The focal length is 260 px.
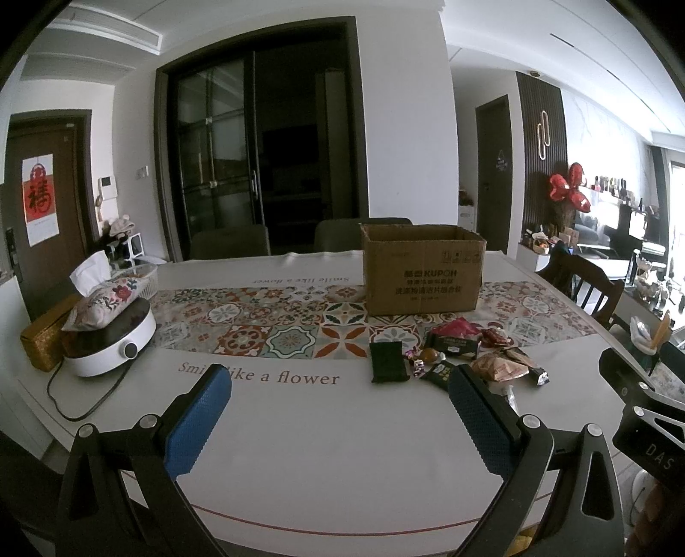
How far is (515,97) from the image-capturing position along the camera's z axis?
5.713ft

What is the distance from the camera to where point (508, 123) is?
2.077m

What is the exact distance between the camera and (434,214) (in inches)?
62.48

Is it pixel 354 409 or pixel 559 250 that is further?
pixel 559 250

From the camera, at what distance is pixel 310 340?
45.3 centimetres

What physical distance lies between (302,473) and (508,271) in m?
0.781

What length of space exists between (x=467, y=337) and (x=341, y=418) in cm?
25.6

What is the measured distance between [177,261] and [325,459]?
6.859 feet

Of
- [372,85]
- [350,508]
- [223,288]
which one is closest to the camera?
[350,508]

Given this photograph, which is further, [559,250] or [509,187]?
[509,187]

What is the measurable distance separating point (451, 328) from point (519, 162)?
2.784m

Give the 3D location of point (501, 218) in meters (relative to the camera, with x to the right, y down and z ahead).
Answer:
(2.004, -0.902, 2.726)

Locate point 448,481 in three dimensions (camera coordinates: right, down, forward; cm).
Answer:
(11.1, 19.2, 19.8)

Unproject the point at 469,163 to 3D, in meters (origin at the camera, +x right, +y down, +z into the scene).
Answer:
(1.963, -1.924, 3.282)

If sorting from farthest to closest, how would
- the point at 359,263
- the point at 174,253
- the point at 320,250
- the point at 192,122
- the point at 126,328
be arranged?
the point at 174,253 > the point at 192,122 > the point at 320,250 > the point at 359,263 > the point at 126,328

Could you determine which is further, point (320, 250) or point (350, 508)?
point (320, 250)

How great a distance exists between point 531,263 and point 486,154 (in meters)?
1.766

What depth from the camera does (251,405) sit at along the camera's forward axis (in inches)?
12.40

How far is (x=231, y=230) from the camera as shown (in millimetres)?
986

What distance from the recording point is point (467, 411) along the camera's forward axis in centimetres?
8.8

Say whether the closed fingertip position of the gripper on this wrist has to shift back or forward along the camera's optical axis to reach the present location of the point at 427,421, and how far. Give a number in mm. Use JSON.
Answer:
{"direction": "forward", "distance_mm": 146}

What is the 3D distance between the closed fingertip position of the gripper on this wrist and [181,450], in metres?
0.087

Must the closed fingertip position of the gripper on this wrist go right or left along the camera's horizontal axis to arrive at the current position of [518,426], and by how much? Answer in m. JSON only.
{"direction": "right", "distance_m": 0.057}

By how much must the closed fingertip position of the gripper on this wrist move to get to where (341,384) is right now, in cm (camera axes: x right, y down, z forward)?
(0.3, 9.5, 22.0)

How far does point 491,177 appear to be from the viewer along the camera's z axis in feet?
9.281

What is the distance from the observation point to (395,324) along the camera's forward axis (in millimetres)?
482

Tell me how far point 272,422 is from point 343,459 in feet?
0.333
